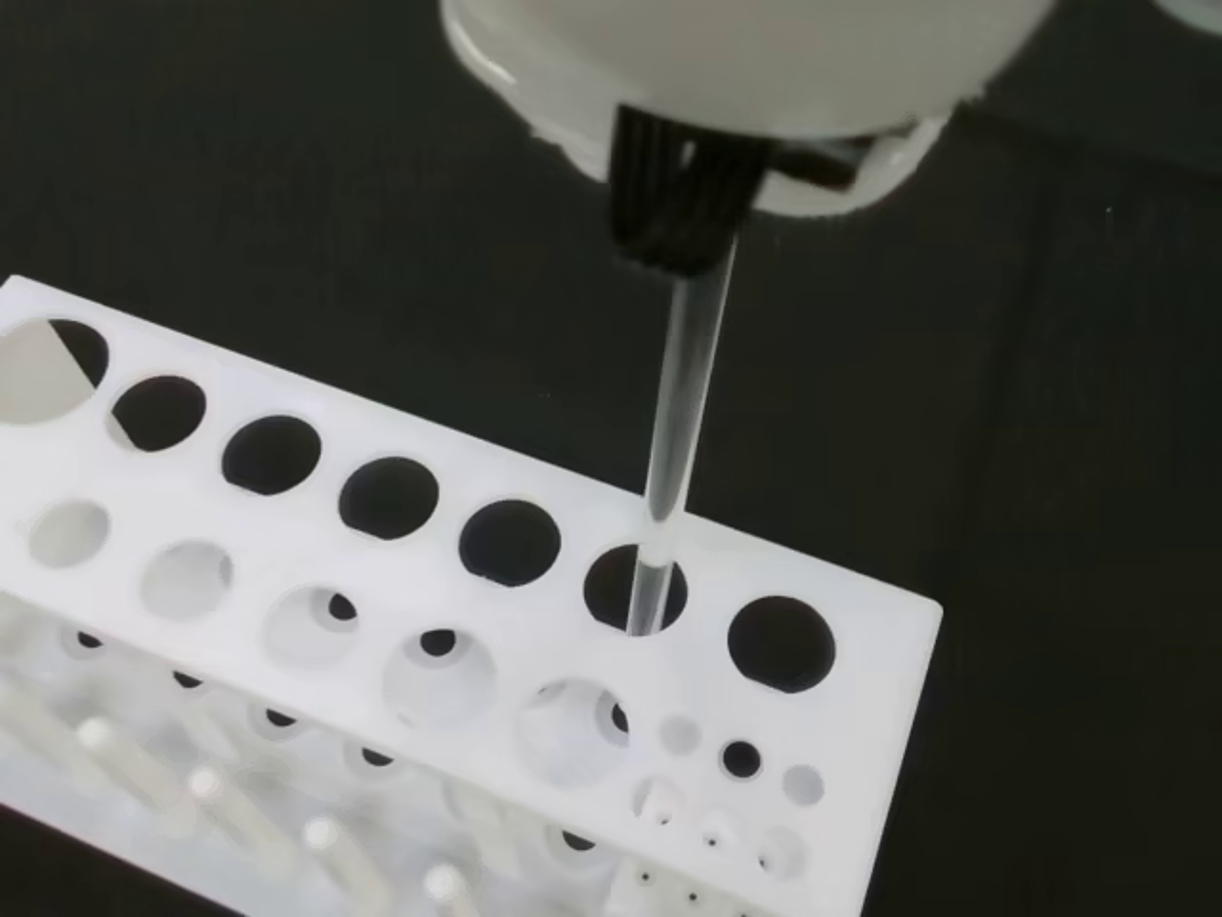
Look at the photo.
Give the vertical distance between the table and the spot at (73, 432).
3.6 in
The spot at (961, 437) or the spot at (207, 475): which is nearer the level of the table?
the spot at (961, 437)
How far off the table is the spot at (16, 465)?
3.6 in
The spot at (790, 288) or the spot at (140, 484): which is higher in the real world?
the spot at (140, 484)
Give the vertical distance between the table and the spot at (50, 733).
1.7 in
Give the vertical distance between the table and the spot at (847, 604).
3.6 in
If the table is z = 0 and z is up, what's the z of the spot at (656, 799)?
3.6 in
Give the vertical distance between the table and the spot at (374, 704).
3.6 in
